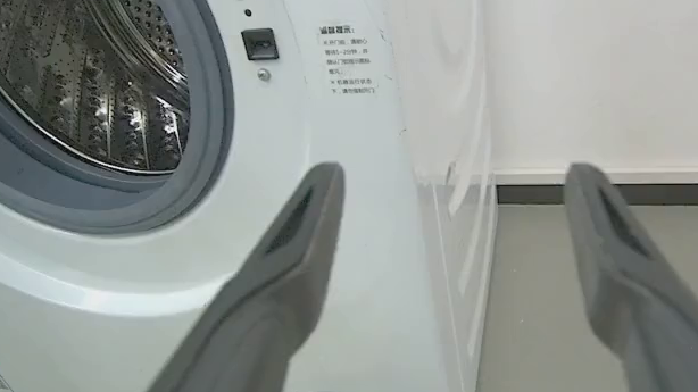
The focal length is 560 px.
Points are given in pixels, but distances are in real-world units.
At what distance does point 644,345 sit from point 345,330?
43.9 cm

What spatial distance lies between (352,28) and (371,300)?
229 millimetres

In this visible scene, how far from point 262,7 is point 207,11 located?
0.145 feet

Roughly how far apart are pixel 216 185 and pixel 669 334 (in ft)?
1.43

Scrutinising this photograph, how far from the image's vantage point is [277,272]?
8.6 cm

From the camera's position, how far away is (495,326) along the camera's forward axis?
0.76 meters

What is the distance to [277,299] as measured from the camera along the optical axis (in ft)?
0.28

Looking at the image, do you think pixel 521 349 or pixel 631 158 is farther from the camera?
pixel 631 158

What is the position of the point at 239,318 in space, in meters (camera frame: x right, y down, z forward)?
(-0.014, 0.016, 0.080)

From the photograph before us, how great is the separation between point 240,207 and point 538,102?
557 mm

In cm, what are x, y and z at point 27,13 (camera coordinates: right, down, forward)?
(-40.7, -23.6, 76.2)

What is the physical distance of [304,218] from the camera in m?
0.10

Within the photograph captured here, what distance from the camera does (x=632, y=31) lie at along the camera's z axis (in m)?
0.75

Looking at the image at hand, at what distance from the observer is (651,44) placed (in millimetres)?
749

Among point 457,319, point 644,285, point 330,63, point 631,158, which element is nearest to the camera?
point 644,285

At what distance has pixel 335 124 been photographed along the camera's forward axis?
0.39 meters

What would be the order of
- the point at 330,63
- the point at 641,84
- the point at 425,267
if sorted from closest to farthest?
the point at 330,63 → the point at 425,267 → the point at 641,84

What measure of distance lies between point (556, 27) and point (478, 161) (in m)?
0.25

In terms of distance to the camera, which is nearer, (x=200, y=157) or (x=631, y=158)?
(x=200, y=157)

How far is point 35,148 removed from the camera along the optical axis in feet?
2.03

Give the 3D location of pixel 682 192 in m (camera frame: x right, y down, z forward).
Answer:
(0.546, -0.003, 0.849)

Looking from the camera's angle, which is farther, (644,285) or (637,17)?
(637,17)

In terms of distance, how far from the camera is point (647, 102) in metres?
0.80
